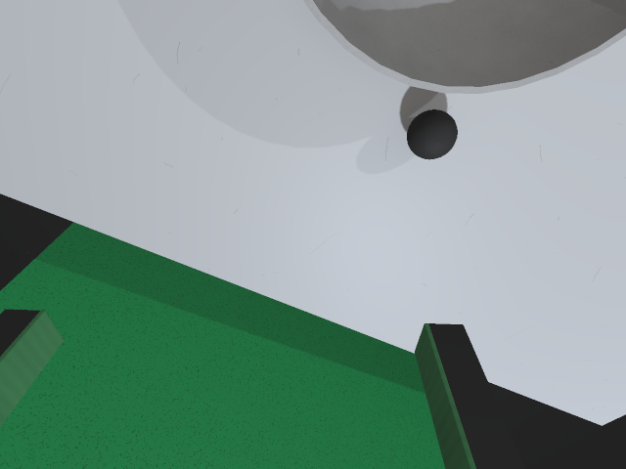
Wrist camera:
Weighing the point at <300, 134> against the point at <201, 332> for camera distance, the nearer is the point at <300, 134>.
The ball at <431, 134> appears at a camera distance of nineteen centimetres.
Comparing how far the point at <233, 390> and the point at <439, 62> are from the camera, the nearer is the point at <439, 62>.
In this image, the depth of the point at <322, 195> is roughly twenty-four centimetres.
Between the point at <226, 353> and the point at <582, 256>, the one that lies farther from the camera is the point at <226, 353>.
